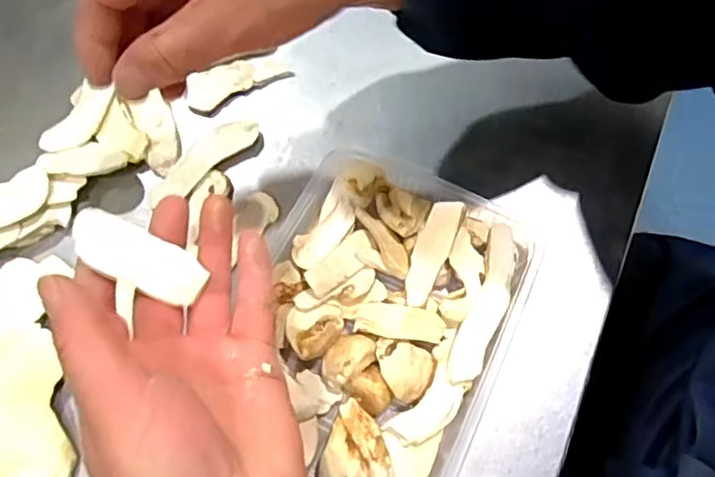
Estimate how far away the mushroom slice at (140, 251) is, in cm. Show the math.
Opposite edges: (72, 227), (204, 287)
Actual size: about 6.3 cm
Apparent size = sqrt((204 - 72)^2 + (287 - 227)^2) = 145 px
Focal length: about 590 px
Depth = focal length * actual size / apparent size = 590 * 6.3 / 145 = 25.6 cm
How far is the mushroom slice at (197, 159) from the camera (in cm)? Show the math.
Opposite edges: (148, 203), (254, 122)
Actual size: about 7.9 cm
Apparent size = sqrt((254 - 148)^2 + (203 - 122)^2) = 133 px
Depth = focal length * actual size / apparent size = 590 * 7.9 / 133 = 35.0 cm
